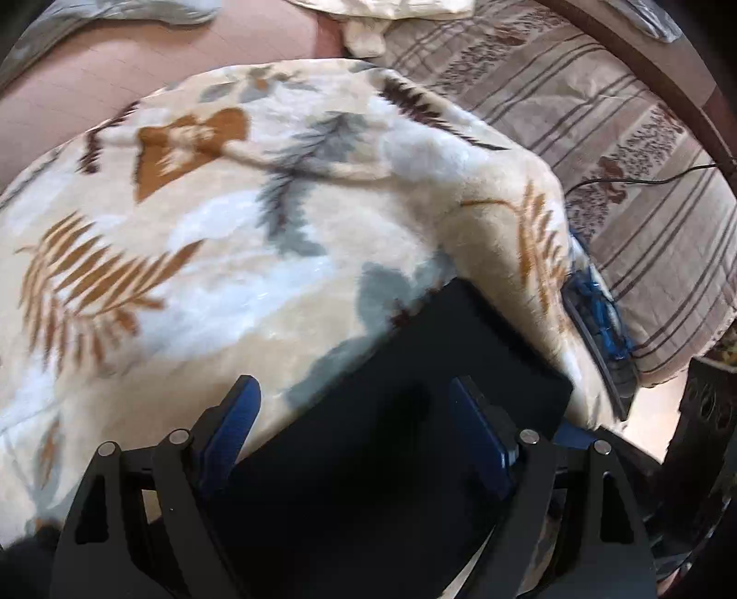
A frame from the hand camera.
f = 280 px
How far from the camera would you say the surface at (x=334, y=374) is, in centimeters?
Around 14.4 cm
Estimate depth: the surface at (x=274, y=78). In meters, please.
Around 0.278 m
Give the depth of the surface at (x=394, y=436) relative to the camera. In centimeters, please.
Around 12.0 cm
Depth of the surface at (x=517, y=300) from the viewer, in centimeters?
Around 16.5 cm
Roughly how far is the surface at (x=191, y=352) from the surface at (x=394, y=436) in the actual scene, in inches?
Around 4.3 in
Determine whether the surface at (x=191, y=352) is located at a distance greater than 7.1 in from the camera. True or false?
False
